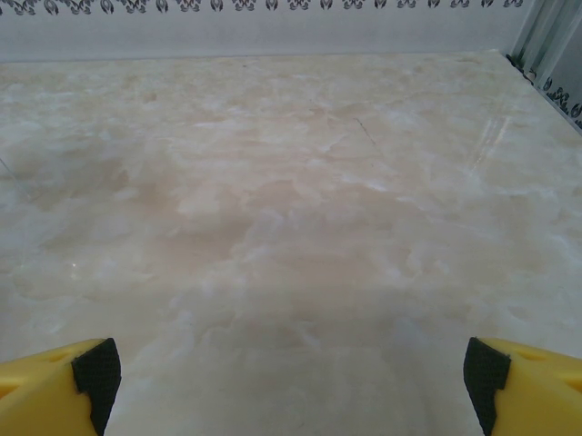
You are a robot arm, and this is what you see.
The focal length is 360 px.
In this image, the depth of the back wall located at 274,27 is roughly 39.9 cm.
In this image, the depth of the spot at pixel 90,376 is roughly 8.1 cm.
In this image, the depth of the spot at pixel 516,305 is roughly 19.0 cm.
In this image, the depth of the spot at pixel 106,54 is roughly 40.5 cm.
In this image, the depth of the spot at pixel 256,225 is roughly 22.9 cm.
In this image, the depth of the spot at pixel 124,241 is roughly 22.1 cm.
